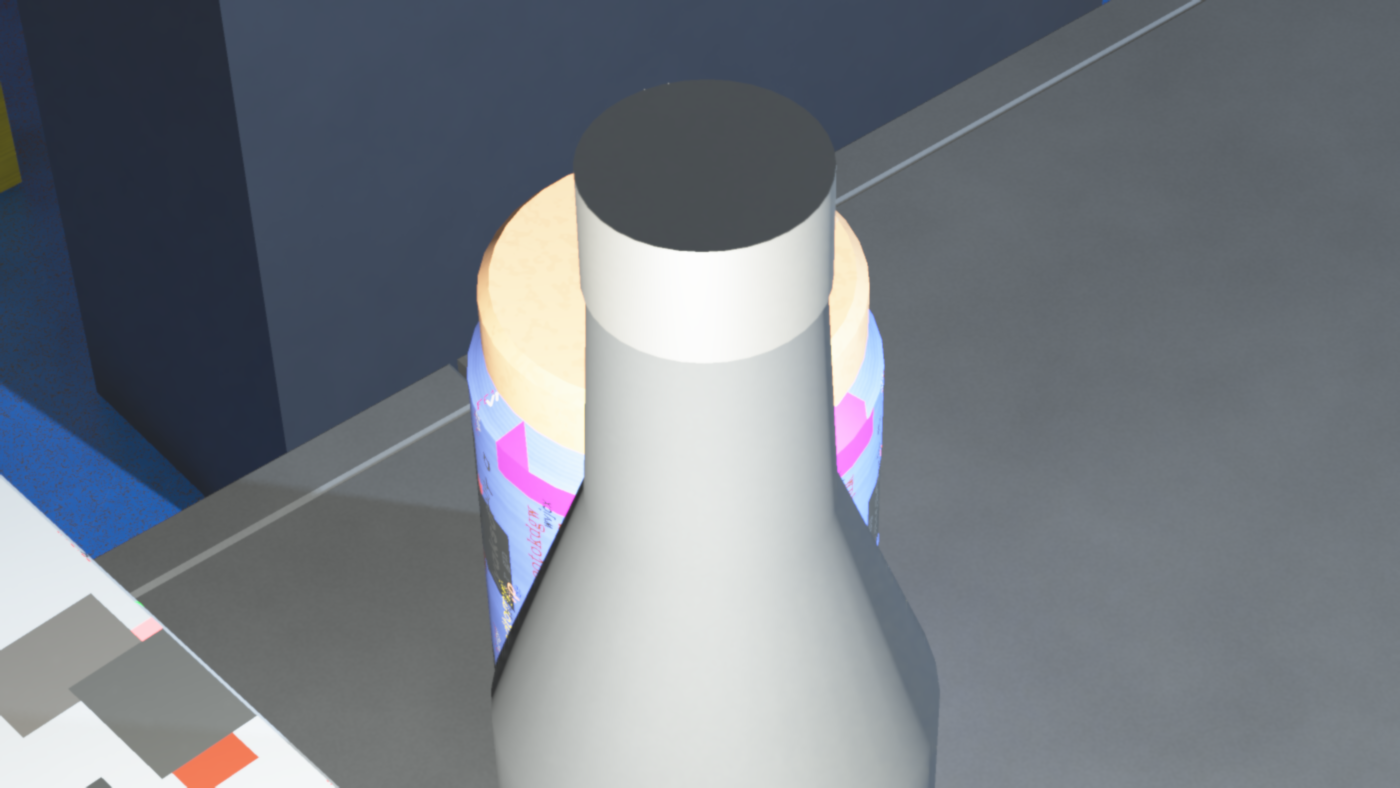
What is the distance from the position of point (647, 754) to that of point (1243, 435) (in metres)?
0.279

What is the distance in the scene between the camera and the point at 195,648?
2.078ft

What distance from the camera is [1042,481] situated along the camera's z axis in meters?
0.661

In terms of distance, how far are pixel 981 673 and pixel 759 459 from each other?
0.790ft

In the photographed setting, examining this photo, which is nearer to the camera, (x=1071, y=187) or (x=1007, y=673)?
(x=1007, y=673)

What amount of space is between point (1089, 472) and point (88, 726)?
230 mm

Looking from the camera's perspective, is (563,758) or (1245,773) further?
(1245,773)

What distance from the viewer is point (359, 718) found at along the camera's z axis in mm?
621

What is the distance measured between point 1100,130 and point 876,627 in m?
0.331

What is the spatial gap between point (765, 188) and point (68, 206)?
7.154 ft

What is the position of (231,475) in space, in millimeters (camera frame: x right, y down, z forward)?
(-352, 61, 2503)

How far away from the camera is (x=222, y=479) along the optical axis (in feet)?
8.279

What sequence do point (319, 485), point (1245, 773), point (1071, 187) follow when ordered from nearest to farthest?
point (1245, 773), point (319, 485), point (1071, 187)

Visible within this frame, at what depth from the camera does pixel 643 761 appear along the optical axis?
41.9cm

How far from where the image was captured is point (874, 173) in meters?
0.727

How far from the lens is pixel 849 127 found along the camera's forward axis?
263.5cm

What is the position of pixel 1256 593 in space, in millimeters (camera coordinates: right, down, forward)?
(107, 38, 639)

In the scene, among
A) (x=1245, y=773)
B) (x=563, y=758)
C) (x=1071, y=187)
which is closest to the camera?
(x=563, y=758)

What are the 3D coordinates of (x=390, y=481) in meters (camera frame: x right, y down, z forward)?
(-0.062, 0.017, 0.663)

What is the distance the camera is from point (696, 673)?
0.411 metres

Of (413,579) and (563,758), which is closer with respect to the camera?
(563,758)

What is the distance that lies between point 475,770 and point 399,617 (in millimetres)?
41

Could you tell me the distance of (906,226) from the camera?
2.343 ft
